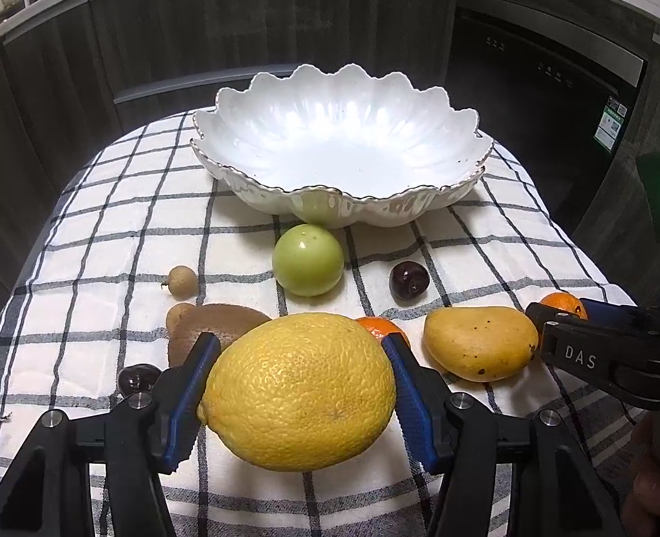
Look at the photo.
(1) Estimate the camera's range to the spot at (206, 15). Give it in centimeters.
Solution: about 58.0 cm
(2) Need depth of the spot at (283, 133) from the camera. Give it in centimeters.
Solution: about 35.1 cm
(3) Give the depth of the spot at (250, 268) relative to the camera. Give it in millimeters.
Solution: about 237 mm
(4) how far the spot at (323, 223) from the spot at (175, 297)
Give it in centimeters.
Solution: about 11.6 cm
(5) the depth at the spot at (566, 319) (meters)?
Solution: about 0.141 m
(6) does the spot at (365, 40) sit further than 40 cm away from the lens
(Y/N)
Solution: Y
